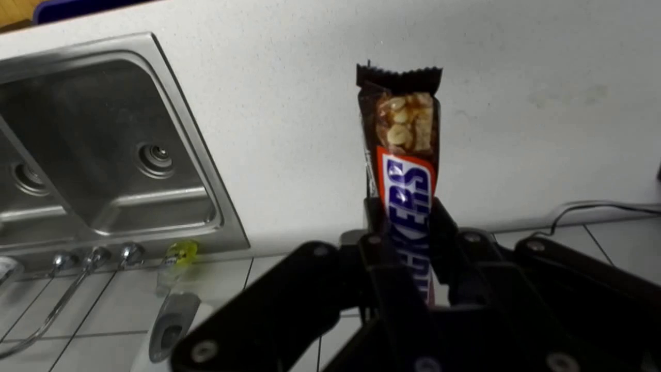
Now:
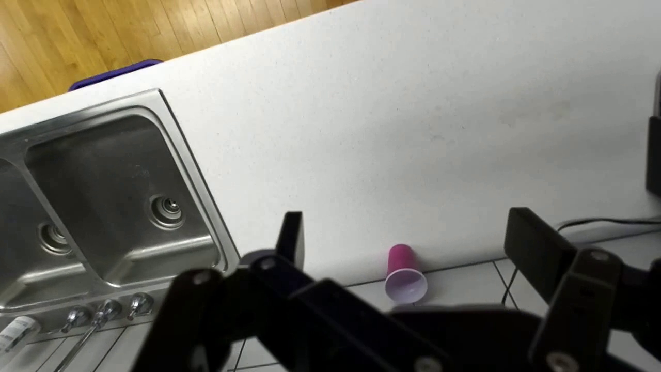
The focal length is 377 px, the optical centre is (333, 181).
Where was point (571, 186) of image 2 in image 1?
[585, 171]
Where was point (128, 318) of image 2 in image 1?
[119, 266]
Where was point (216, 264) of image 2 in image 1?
[211, 219]
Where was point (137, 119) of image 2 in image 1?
[123, 63]
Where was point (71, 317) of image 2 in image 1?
[57, 261]
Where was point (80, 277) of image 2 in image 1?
[62, 220]
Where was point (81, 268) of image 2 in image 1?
[62, 211]
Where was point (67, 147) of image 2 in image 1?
[40, 84]
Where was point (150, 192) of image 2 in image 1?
[137, 139]
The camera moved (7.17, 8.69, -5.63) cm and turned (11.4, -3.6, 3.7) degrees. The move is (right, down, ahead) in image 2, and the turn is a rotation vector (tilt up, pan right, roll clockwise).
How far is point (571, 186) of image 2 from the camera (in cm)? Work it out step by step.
In image 1: (585, 171)
Lens distortion: small
With the camera's turn undone = (585, 171) rotated by (-11.4, 3.6, -3.7) degrees = (625, 230)
Parallax in x = 625 - 571 = 54 px
Pixels from centre = 625 - 333 = 292 px
Depth = (focal length * move right - pixels from centre * move ahead) / parallax = (377 * 7.17 - 292 * (-5.63)) / 54 = (2703.09 - (-1643.96)) / 54 = 4347.05 / 54 = 80.5 cm
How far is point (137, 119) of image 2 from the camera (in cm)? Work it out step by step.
In image 1: (123, 63)
Lens distortion: small
With the camera's turn undone = (123, 63) rotated by (-11.4, 3.6, -3.7) degrees = (156, 156)
Parallax in y = 156 - 119 = 37 px
Pixels from centre = 156 - 181 = -25 px
Depth = (focal length * move down - pixels from centre * move ahead) / parallax = (377 * 8.69 - (-25) * (-5.63)) / 37 = (3276.13 - 140.75) / 37 = 3135.38 / 37 = 84.7 cm
